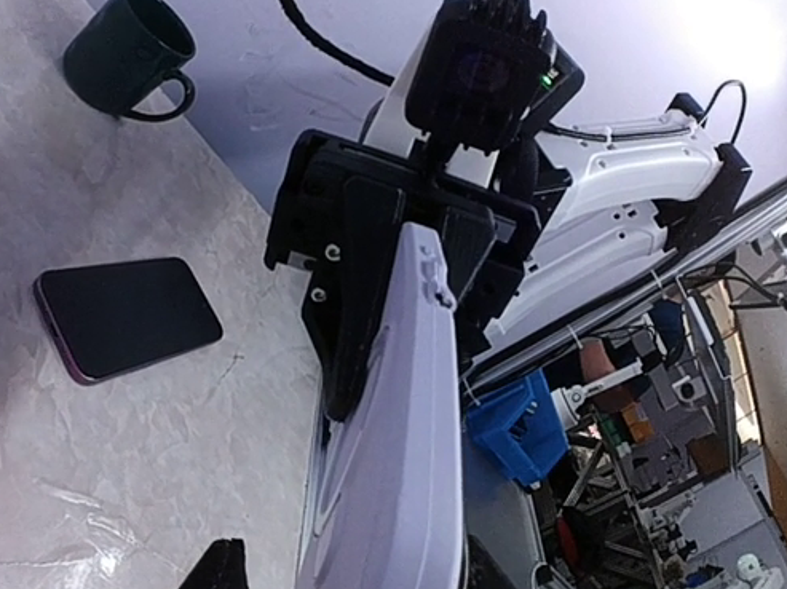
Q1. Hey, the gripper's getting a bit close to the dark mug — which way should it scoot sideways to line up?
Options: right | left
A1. left

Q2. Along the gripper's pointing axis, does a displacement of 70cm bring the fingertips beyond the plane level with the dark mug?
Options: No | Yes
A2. Yes

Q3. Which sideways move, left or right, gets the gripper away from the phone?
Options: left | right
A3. right

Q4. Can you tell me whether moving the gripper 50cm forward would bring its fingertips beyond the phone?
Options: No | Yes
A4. Yes

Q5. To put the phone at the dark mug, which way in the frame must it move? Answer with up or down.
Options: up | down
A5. up

